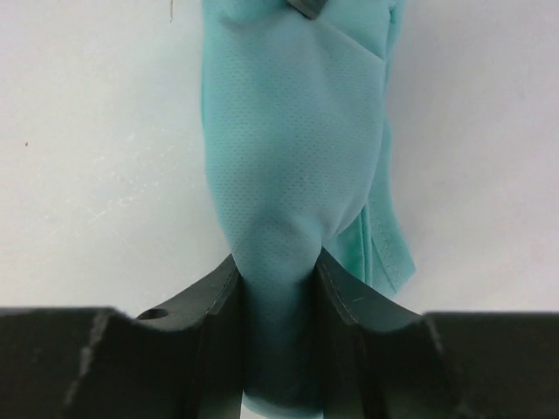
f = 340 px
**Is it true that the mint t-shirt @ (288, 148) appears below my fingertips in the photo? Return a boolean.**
False

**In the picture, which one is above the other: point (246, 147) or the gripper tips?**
Point (246, 147)

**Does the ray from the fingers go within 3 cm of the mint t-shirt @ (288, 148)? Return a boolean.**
False

